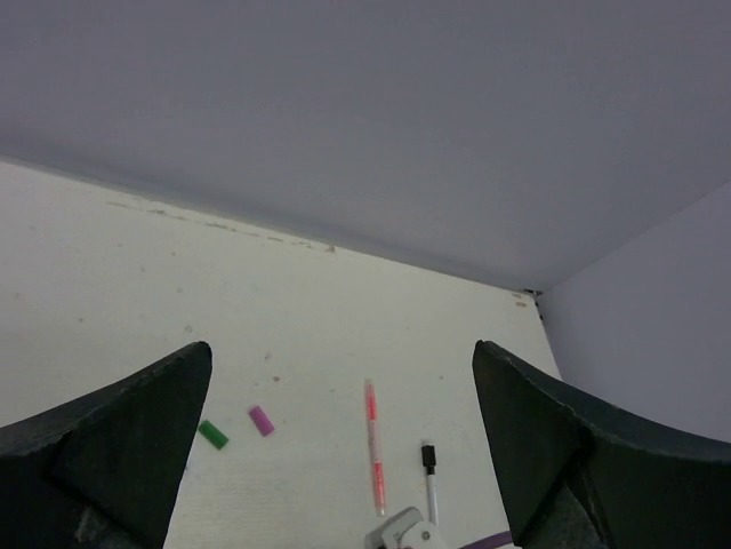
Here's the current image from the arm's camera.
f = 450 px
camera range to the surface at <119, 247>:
19 in.
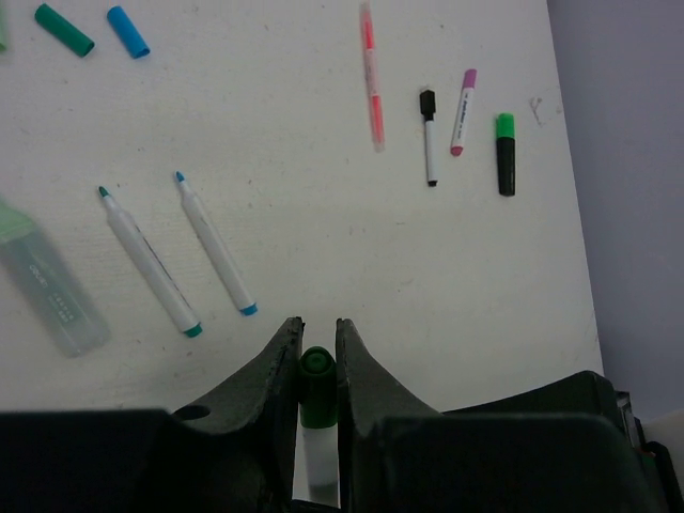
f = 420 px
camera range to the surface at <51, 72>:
10 in.
